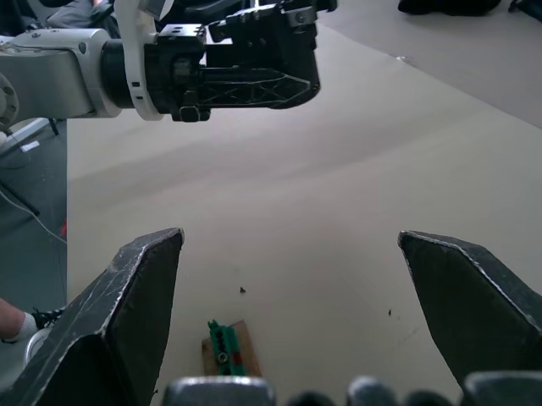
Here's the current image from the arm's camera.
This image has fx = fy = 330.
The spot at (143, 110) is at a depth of 228 millimetres.
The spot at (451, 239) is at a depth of 84 millimetres.
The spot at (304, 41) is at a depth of 198 millimetres.
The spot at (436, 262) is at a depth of 84 millimetres.
